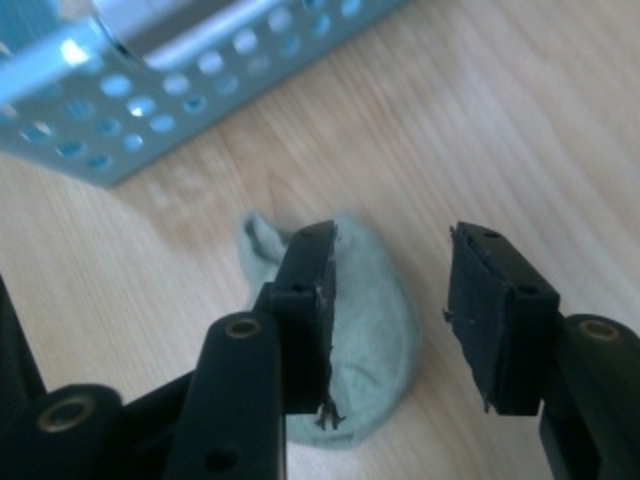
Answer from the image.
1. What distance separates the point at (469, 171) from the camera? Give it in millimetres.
178 mm
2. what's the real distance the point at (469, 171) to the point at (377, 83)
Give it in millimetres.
57 mm
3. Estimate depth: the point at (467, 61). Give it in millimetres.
187 mm
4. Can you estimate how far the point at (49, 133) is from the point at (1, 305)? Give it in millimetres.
146 mm
